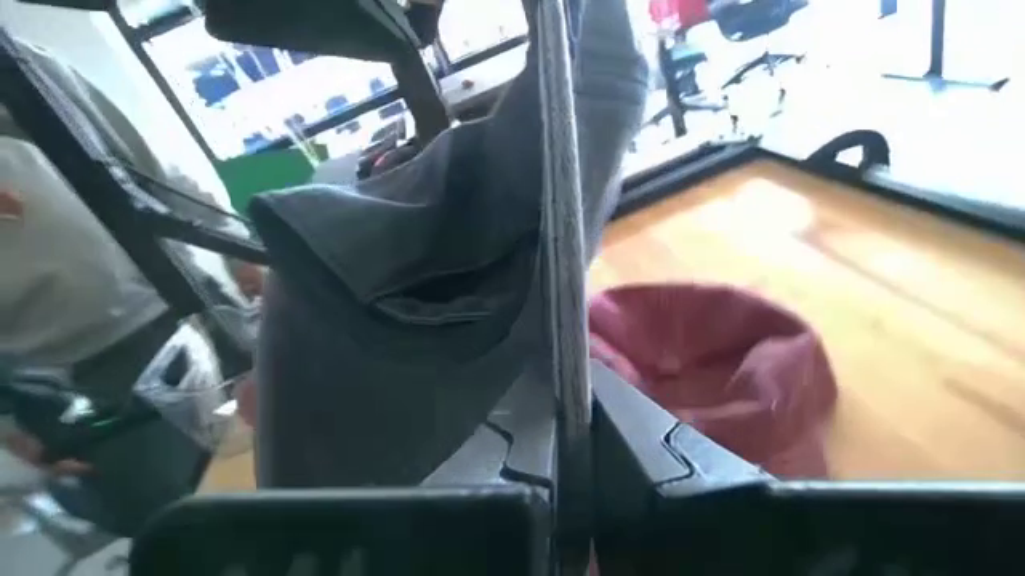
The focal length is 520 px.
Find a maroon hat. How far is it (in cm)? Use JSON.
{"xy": [713, 351], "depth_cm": 38.1}
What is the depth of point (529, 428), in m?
0.07
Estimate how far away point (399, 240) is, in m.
0.17
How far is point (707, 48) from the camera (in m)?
3.34
